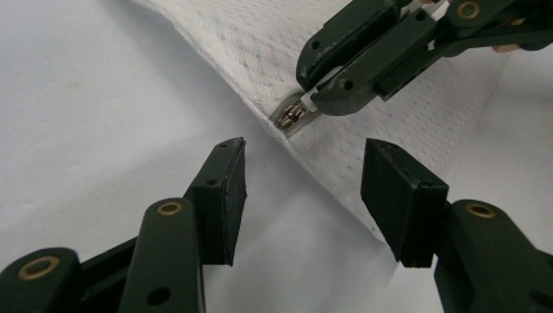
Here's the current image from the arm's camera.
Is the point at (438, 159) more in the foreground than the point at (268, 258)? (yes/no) no
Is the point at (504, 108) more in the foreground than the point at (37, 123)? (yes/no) no
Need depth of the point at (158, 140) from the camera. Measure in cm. 11.3
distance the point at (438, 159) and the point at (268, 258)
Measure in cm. 11.9
